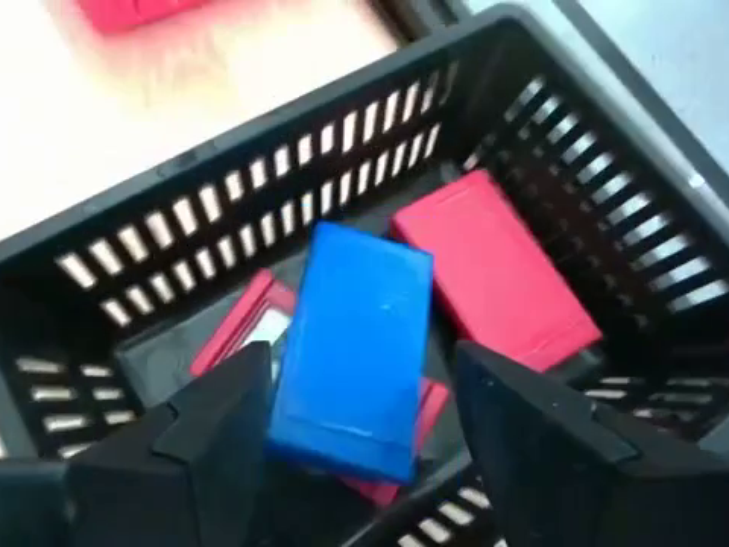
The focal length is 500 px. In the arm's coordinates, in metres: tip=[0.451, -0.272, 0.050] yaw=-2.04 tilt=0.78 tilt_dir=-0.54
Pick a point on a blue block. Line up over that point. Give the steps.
Blue block: at (350, 350)
Where the gripper would land: (360, 361)
Offset right in the image ≈ -0.003 m
Offset up in the image ≈ 0.003 m
Image right, in the arm's axes = (cos(yaw), sin(yaw)) = (cos(-2.04), sin(-2.04)) = (-0.452, -0.892)
Image up, in the arm's axes = (-sin(yaw), cos(yaw)) = (0.892, -0.452)
Move = offset right × image right + offset up × image up = -0.003 × (-0.452, -0.892) + 0.003 × (0.892, -0.452) = (0.004, 0.001) m
Target = tip + move = (0.451, -0.272) + (0.004, 0.001) = (0.455, -0.271) m
Length of the move = √(0.004² + 0.001²) = 0.004 m
Lined up to begin with (within 0.02 m)? 0.004 < 0.02, so yes
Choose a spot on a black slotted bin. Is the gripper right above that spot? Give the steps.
Black slotted bin: at (53, 289)
Where the gripper would land: (360, 361)
Offset right in the image ≈ -0.066 m
Offset up in the image ≈ 0.013 m
Image right, in the arm's axes = (cos(yaw), sin(yaw)) = (cos(-2.04), sin(-2.04)) = (-0.452, -0.892)
Image up, in the arm's axes = (-sin(yaw), cos(yaw)) = (0.892, -0.452)
Move = offset right × image right + offset up × image up = -0.066 × (-0.452, -0.892) + 0.013 × (0.892, -0.452) = (0.041, 0.053) m
Target = tip + move = (0.451, -0.272) + (0.041, 0.053) = (0.492, -0.219) m
Length of the move = √(0.041² + 0.053²) = 0.067 m
Lined up (within 0.02 m)? 0.067 ≥ 0.02, so no
